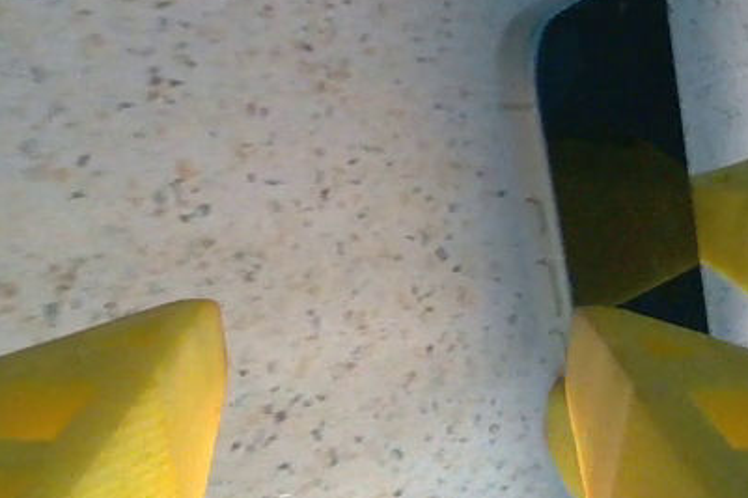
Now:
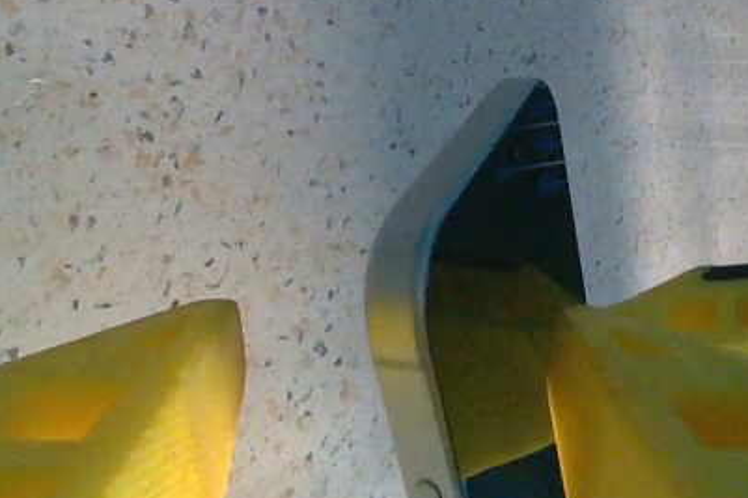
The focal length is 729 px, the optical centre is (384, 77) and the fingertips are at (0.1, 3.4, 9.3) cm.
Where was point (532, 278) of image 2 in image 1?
[648, 152]
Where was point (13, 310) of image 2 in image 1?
[206, 174]
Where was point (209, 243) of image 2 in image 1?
[353, 144]
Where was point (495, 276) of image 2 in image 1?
[615, 149]
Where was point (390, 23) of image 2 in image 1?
out of view
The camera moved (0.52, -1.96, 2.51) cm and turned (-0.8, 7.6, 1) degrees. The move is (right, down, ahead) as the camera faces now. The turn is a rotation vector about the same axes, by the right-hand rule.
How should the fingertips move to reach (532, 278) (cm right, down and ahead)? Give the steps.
In image 1: (648, 152)
Lens distortion: small
Without the rotation = (648, 152) rotated by (0.8, -7.6, -1) degrees = (544, 135)
Parallax in y = 135 - 278 = -143 px
Pixels from centre = 135 - 77 = 58 px
Depth = (focal length × move down - pixels from centre × move ahead) / parallax = (729 × (-1.96) - 58 × 2.51) / (-143) = (-1428.84 - 145.58) / (-143) = -1574.42 / (-143) = 11.0 cm
Right of the camera = (x - centre x) × depth / focal length = (532 - 384) × 11.0 / 729 = 2.2 cm
Down from the camera = (y - centre y) × depth / focal length = (278 - 77) × 11.0 / 729 = 3.0 cm
Offset = (right, down, depth) - fingertips = (2.2, 3.0, 11.0) - (0.1, 3.4, 9.3) = (2.1, -0.4, 1.7) cm
Would the fingertips close on that exact spot? no
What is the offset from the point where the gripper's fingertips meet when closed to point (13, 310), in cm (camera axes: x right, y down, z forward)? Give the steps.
In image 1: (206, 174)
Lens distortion: small
Without the rotation = (206, 174) rotated by (0.8, -7.6, -1) degrees = (102, 172)
Parallax in y = 172 - 310 = -138 px
Pixels from centre = 172 - 77 = 95 px
Depth = (focal length × move down - pixels from centre × move ahead) / parallax = (729 × (-1.96) - 95 × 2.51) / (-138) = (-1428.84 - 238.45) / (-138) = -1667.29 / (-138) = 12.1 cm
Right of the camera = (x - centre x) × depth / focal length = (13 - 384) × 12.1 / 729 = -6.2 cm
Down from the camera = (y - centre y) × depth / focal length = (310 - 77) × 12.1 / 729 = 3.9 cm
Offset = (right, down, depth) - fingertips = (-6.2, 3.9, 12.1) - (0.1, 3.4, 9.3) = (-6.3, 0.5, 2.8) cm
Would the fingertips close on that exact spot? no
